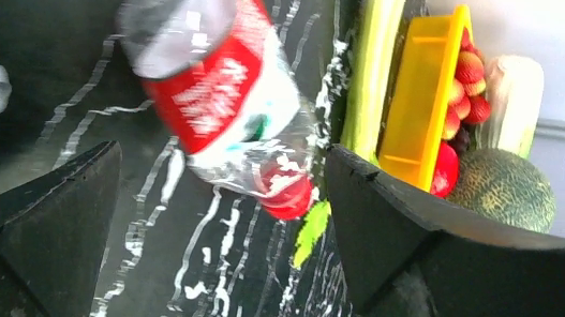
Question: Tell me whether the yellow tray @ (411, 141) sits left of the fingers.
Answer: No

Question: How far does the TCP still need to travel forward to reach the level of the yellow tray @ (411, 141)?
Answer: 7.3 in

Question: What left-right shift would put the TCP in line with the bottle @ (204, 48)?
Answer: 0.2 in left

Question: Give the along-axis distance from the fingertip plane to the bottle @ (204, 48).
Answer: 1.0 in

